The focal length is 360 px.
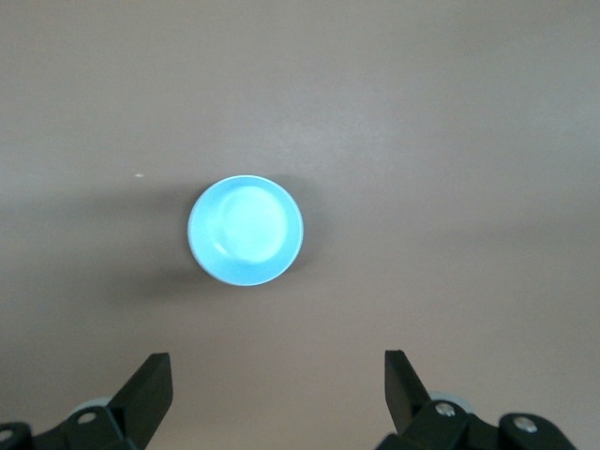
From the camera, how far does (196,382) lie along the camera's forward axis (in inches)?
17.77

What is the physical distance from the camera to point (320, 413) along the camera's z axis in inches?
18.80

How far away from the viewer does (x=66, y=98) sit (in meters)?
0.389

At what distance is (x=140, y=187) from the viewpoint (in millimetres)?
411

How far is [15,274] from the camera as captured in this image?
408mm

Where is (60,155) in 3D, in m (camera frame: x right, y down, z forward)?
(-0.267, -0.079, 0.396)

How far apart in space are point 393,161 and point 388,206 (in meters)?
0.055

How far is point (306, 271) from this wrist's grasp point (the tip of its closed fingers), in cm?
28.6

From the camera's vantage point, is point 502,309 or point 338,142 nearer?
point 338,142

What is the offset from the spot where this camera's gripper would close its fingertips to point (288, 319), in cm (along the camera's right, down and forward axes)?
(-0.7, 5.7, 29.1)

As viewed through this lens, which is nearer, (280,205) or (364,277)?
(280,205)

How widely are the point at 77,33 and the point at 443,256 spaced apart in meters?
0.494

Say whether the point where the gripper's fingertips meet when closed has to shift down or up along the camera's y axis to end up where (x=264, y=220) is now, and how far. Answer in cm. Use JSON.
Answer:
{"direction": "up", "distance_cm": 6.6}

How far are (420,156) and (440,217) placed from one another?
82 mm

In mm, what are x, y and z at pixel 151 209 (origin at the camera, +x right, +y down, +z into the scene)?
(-174, -19, 416)

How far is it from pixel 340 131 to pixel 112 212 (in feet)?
0.915

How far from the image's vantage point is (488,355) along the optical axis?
0.495m

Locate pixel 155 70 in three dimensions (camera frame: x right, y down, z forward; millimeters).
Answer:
(-162, -171, 395)

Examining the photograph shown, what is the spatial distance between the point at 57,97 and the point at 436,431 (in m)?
0.462

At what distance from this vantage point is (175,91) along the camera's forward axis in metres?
0.401

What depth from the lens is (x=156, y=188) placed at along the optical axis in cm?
41.4

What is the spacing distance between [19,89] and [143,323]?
0.290 metres

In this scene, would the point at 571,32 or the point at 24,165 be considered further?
the point at 571,32

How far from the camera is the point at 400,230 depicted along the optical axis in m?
0.455

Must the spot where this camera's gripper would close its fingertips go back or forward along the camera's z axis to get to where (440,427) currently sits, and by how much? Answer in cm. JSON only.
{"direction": "back", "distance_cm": 6.7}
